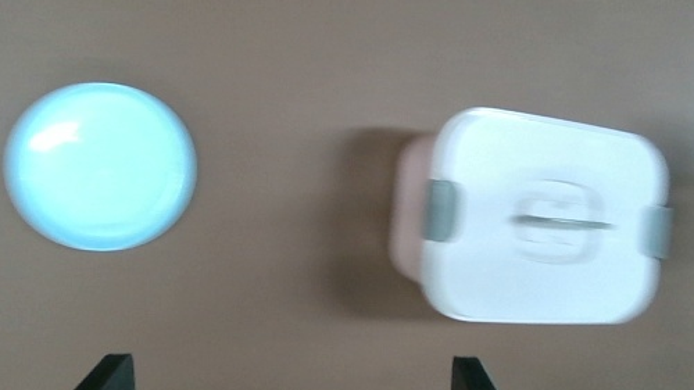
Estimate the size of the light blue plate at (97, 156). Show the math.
Real span ≈ 18.5 cm
Edges: (99, 83), (99, 250)
Span in the image = 250 - 83 = 167 px
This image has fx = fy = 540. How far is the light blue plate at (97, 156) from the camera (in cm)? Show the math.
Distance = focal length * real span / span in the image = 540 * 18.5 / 167 = 59.8 cm
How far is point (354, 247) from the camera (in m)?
0.710
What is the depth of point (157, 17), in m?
0.620
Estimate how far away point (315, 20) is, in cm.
68.3
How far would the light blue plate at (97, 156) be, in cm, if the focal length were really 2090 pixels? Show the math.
Distance = focal length * real span / span in the image = 2090 * 18.5 / 167 = 231.5 cm
